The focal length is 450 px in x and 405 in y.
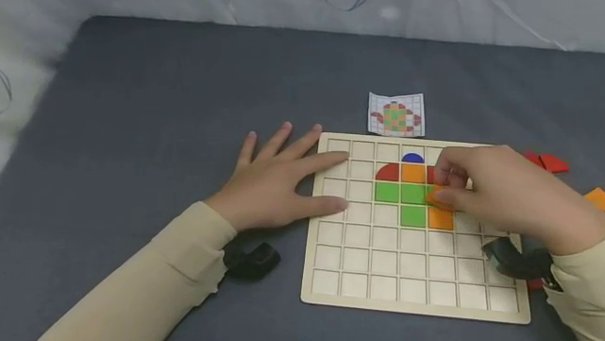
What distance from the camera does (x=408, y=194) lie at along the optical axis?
49.9 cm

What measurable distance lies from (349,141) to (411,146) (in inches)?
2.92

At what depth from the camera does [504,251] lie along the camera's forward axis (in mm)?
404

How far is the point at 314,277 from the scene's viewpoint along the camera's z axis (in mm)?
456

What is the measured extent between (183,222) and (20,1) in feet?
1.21

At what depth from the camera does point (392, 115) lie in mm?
555

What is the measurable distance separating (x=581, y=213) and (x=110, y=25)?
0.64 meters

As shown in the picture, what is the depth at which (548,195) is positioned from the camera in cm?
37.0

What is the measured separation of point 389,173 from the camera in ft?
1.68

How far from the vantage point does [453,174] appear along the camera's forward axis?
46.1 cm

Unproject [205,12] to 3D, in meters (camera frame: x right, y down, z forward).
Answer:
(-0.135, -0.245, 0.623)

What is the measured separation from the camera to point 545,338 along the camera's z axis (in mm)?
424

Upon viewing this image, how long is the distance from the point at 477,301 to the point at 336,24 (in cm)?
42.6

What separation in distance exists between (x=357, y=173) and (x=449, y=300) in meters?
0.18

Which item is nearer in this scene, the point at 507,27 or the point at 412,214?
the point at 412,214

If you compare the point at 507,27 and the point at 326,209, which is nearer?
the point at 326,209

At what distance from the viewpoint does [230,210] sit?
1.394ft

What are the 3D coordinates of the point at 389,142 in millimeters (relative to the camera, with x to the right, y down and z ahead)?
(104, -37, 535)

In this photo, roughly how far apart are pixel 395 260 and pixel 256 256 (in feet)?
0.47

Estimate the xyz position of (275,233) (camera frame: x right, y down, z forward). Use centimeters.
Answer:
(-2.9, 7.5, 47.9)
